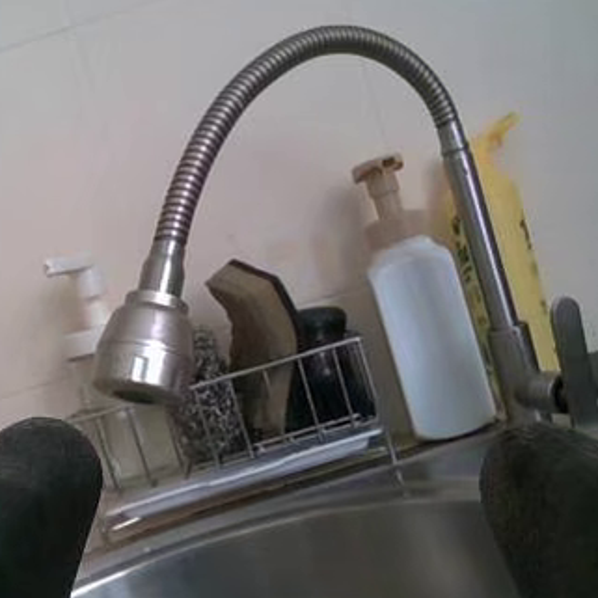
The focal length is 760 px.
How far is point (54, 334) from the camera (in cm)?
54.6
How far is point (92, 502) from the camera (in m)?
0.10
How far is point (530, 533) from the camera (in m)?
0.09
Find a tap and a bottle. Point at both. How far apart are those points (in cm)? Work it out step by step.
Tap: at (142, 358), depth ≈ 29.0 cm
Bottle: at (412, 271), depth ≈ 47.9 cm
Gap across the image ≈ 15.7 cm
Depth gap = 47.9 - 29.0 = 18.9 cm
Distance = √(gap across the image² + depth gap²) = √(15.7² + 18.9²) = 24.6 cm
